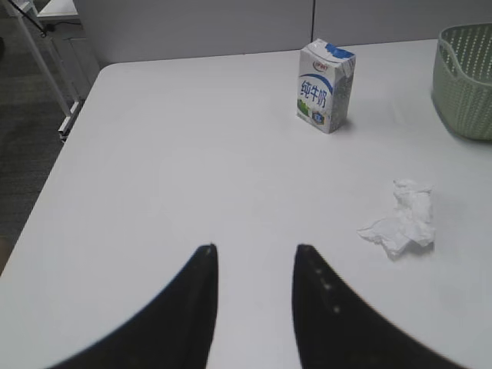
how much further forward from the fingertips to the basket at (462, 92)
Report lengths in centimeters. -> 33.5 centimeters.
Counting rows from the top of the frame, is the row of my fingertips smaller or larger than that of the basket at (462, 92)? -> Larger.
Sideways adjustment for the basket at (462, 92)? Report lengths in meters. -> Right by 0.238 meters.
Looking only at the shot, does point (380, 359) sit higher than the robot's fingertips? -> No.
